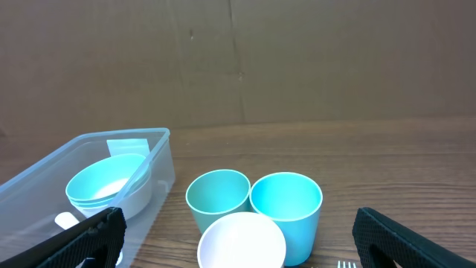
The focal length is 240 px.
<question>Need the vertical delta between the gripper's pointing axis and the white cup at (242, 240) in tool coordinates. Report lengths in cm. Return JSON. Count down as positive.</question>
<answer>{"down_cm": 11.3}</answer>
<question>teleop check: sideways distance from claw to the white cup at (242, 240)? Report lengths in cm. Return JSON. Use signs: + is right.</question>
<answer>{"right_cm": 0.5}</answer>
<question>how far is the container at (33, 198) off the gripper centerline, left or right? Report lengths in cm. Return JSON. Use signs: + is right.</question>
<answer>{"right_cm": -29.5}</answer>
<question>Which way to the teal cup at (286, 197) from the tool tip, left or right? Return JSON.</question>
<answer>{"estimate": "right"}</answer>
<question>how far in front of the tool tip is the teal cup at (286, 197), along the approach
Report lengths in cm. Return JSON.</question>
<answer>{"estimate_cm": 16.5}</answer>
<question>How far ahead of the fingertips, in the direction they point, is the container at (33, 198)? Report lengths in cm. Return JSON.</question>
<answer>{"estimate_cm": 20.2}</answer>
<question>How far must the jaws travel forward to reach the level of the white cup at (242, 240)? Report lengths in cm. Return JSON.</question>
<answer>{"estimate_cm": 9.0}</answer>
